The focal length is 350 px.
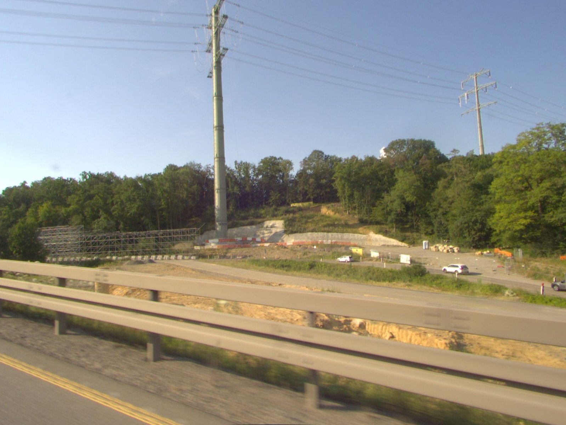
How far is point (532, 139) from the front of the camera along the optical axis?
67.7 m

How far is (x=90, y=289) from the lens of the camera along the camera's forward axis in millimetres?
7278

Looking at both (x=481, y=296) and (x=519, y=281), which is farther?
(x=519, y=281)

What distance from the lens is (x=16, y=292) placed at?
4.99 meters

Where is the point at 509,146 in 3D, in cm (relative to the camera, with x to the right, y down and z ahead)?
(4303, -1203, 6831)

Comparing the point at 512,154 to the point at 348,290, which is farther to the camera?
the point at 512,154

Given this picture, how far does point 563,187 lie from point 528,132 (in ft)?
39.7

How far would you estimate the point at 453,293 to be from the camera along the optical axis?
4462 cm

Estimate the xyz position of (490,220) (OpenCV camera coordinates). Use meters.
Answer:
(43.18, 1.65, 74.20)

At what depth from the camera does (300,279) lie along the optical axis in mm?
56144

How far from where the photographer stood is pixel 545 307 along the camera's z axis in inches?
1437

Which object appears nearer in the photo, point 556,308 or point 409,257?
point 556,308

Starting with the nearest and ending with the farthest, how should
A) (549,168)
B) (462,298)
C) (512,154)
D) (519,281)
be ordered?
1. (462,298)
2. (519,281)
3. (549,168)
4. (512,154)

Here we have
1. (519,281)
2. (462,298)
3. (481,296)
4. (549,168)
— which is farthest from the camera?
(549,168)

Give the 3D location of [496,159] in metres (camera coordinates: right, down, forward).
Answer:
(42.36, -10.02, 70.98)

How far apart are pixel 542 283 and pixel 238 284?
4332cm

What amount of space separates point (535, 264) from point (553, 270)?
25.5 ft

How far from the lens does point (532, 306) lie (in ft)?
119

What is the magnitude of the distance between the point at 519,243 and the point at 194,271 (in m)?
68.8

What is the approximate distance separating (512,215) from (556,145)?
47.9 feet

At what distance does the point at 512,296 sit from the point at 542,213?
3716 centimetres

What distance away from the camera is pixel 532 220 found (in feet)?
229

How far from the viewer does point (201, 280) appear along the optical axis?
50693mm
